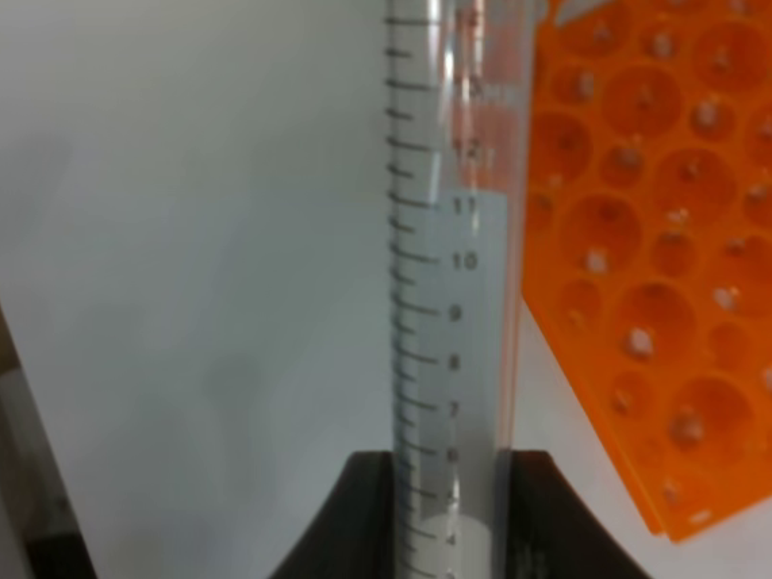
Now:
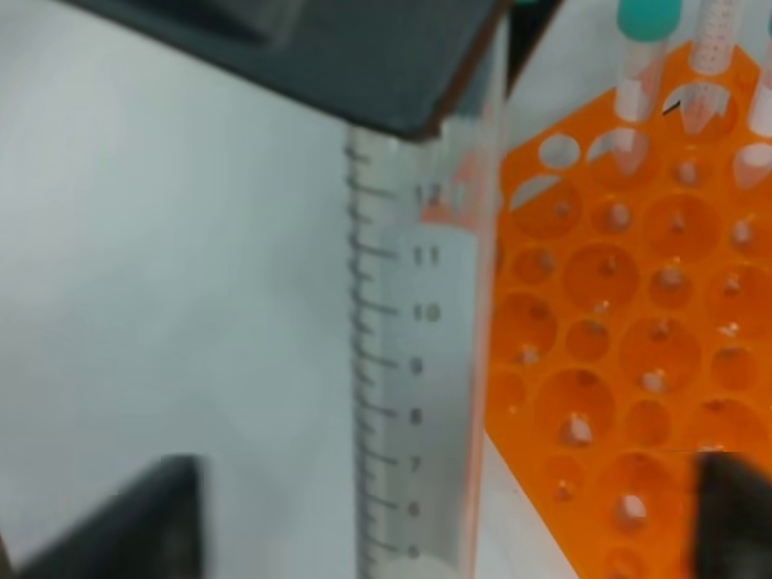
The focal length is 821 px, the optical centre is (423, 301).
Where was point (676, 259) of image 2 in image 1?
[722, 88]
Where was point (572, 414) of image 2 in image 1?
[596, 241]
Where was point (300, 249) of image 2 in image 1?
[327, 56]
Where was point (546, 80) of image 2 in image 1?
out of view
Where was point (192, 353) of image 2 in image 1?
[210, 156]
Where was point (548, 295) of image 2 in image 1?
[586, 116]
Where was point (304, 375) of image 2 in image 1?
[324, 188]
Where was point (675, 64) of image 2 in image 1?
out of view
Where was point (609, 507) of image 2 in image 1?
[622, 334]
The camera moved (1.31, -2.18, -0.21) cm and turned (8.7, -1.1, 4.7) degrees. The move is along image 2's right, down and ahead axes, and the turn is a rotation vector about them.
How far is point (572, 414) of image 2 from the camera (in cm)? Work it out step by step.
Match in image 1: (596, 241)
Lens distortion: small
Corrected for the turn = (596, 241) rotated by (-8.7, 1.1, -4.7) degrees = (612, 351)
Disparity in y = 351 - 414 = -63 px
Pixels from centre = 351 - 301 = 50 px
Depth = (focal length × move down - pixels from centre × move ahead) / disparity = (821 × (-2.18) - 50 × (-0.21)) / (-63) = (-1789.78 - (-10.5)) / (-63) = -1779.28 / (-63) = 28.2 cm
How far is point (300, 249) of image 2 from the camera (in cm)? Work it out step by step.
Match in image 1: (327, 56)
Lens distortion: small
Corrected for the turn = (327, 56) rotated by (-8.7, 1.1, -4.7) degrees = (332, 195)
Disparity in y = 195 - 249 = -54 px
Pixels from centre = 195 - 301 = -106 px
Depth = (focal length × move down - pixels from centre × move ahead) / disparity = (821 × (-2.18) - (-106) × (-0.21)) / (-54) = (-1789.78 - 22.26) / (-54) = -1812.04 / (-54) = 33.6 cm
